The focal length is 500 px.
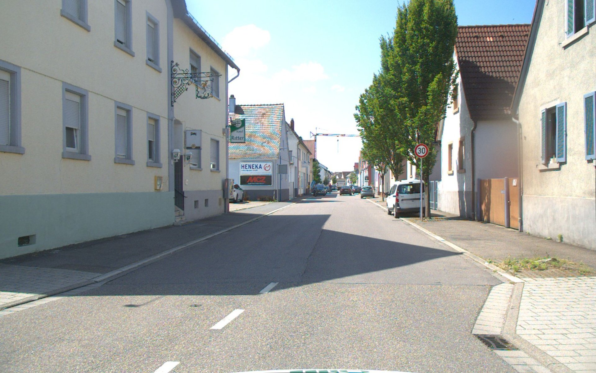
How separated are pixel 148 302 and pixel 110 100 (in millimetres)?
9440

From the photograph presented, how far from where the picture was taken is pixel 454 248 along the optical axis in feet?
41.2

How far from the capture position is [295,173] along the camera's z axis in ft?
211

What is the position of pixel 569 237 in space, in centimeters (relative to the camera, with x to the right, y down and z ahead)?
(689, 132, 1297)

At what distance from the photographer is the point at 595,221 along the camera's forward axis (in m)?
11.6

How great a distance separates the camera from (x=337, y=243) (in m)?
13.5

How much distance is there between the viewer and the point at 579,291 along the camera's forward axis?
7.29m

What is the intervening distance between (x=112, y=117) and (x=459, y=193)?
16.6m

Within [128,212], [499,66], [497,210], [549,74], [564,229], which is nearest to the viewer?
[564,229]

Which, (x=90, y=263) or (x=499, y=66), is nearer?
(x=90, y=263)

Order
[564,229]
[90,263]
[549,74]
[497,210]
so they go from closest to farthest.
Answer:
[90,263] → [564,229] → [549,74] → [497,210]

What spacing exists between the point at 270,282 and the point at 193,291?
4.20 feet

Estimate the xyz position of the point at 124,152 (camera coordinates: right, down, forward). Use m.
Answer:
(-5.71, -0.94, 16.00)

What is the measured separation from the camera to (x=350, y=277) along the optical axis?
8.60 meters

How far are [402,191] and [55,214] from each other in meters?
16.8

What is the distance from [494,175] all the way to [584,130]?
9.42m

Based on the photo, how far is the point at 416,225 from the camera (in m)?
19.5

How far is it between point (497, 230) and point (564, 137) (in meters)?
4.40

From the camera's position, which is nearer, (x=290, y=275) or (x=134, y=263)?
(x=290, y=275)

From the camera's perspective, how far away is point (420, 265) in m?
9.96

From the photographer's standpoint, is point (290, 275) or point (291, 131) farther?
point (291, 131)

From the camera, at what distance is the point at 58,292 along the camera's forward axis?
772cm

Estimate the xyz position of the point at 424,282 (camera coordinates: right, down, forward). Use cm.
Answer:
(196, 152, 807)
